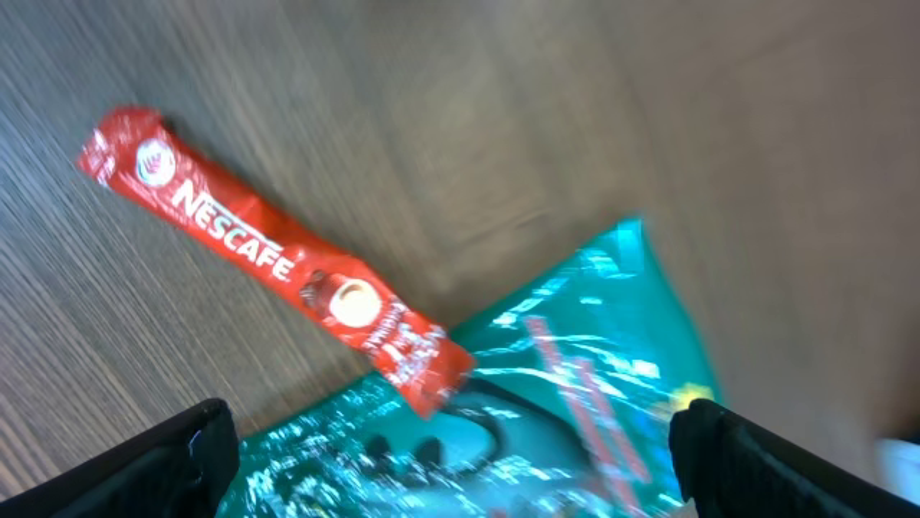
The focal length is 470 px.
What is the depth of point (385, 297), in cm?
17.0
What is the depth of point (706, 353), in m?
0.22
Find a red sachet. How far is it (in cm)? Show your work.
Pixel: (138, 160)
Endpoints: (99, 126), (457, 387)
Span in the image = √((457 - 99)² + (387 - 126)²) = 443 px
True span ≈ 15.4 cm
Depth = focal length × true span / span in the image = 470 × 15.4 / 443 = 16.3 cm
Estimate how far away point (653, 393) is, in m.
0.20
